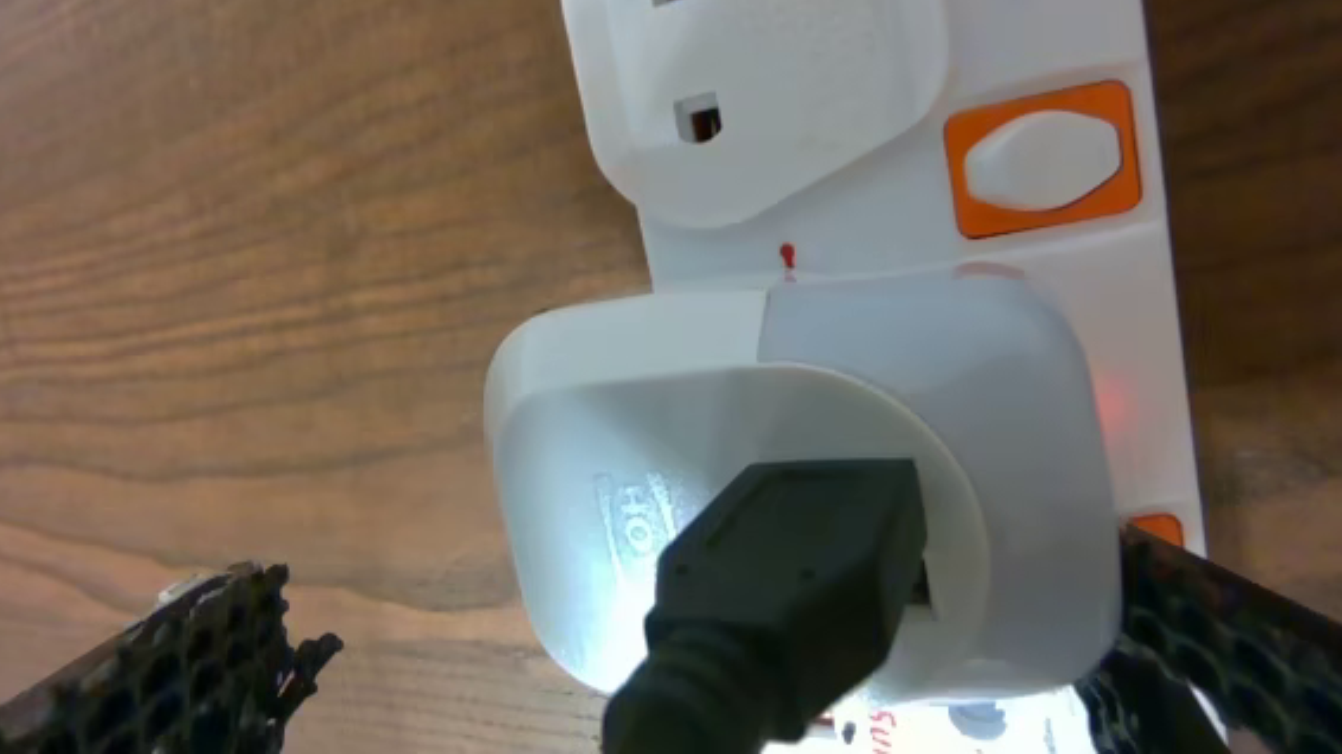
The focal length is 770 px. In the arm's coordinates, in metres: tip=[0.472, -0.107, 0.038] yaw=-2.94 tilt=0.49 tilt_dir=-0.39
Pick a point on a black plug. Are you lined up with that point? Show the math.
Black plug: at (790, 572)
Where the gripper would land: (635, 606)
Gap right in the image ≈ 0.027 m
Gap up in the image ≈ 0.025 m
Image right, in the arm's axes = (cos(yaw), sin(yaw)) = (cos(-2.94), sin(-2.94)) = (-0.980, -0.200)
Image up, in the arm's axes = (-sin(yaw), cos(yaw)) = (0.200, -0.980)
Move = gap right × image right + gap up × image up = 0.027 × (-0.980, -0.200) + 0.025 × (0.200, -0.980) = (-0.021, -0.030) m
Goal = tip + move = (0.472, -0.107) + (-0.021, -0.030) = (0.451, -0.137) m
Distance to move = √((-0.021)² + (-0.030)²) = 0.037 m
Lined up (within 0.02 m)? 0.037 ≥ 0.02, so no
